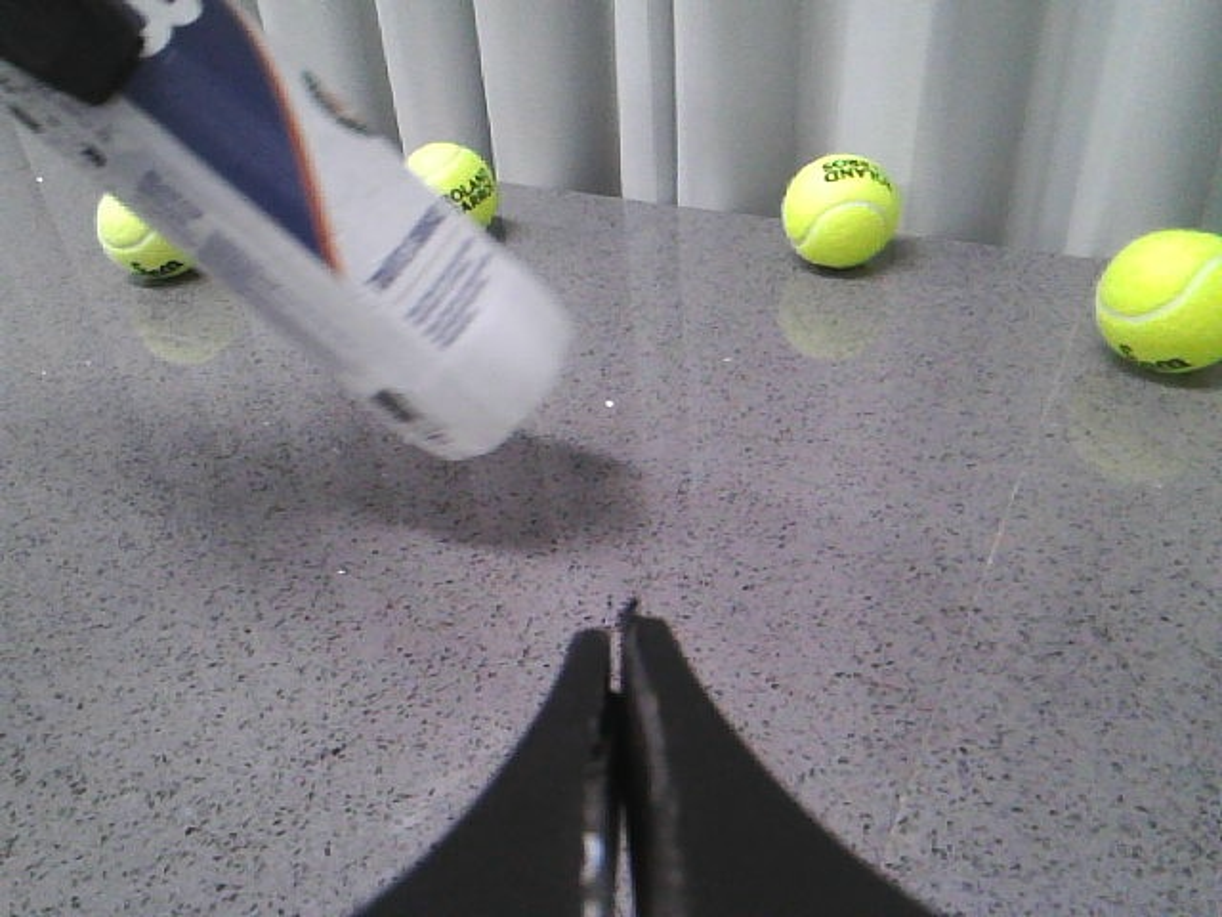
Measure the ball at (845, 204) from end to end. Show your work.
Real size ≈ 6.6 cm
Edge pixels: (798, 252), (880, 170)
Apparent size = √((880 - 798)² + (252 - 170)²) = 116 px
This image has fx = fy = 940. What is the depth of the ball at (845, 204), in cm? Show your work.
Distance = focal length · real size / apparent size = 940 · 6.6 / 116 = 53.5 cm
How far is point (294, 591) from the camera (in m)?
0.371
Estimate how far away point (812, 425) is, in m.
0.447
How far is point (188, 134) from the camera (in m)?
0.275
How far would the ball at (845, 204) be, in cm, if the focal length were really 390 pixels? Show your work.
Distance = focal length · real size / apparent size = 390 · 6.6 / 116 = 22.2 cm
